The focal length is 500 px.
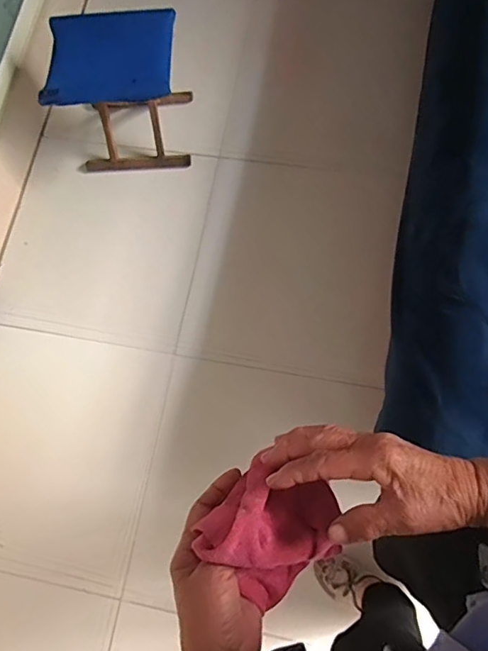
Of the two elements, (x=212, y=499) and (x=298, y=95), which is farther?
(x=298, y=95)

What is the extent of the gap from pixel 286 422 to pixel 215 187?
2.278ft

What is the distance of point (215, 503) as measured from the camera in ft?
1.371

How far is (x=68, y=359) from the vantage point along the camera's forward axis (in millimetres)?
1504

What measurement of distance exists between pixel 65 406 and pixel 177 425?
1.278 ft

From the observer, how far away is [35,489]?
1.384 m

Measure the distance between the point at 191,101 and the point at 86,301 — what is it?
0.697 meters

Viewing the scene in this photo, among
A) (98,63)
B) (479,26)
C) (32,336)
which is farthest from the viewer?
(32,336)

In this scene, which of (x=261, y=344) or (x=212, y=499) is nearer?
(x=212, y=499)

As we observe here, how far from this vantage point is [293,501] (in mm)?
408

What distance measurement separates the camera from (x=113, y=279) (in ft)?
4.882

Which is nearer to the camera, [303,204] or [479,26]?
[479,26]

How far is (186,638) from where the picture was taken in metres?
0.360

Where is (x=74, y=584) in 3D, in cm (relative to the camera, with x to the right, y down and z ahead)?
(-44.7, 68.2, 131.8)

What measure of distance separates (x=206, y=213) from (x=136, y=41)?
0.460 m

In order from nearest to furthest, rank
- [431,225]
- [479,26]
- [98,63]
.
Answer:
[431,225] < [479,26] < [98,63]

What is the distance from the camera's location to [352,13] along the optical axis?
1.463 meters

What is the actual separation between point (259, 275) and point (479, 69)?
0.682 m

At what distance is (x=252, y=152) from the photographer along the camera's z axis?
148.8 centimetres

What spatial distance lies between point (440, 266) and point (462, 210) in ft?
0.340

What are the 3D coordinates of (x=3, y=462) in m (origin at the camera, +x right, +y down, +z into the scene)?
(-0.650, 0.370, 1.359)

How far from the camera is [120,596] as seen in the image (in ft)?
3.961

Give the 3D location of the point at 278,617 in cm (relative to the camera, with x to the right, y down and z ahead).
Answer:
(7.9, 67.0, 115.1)
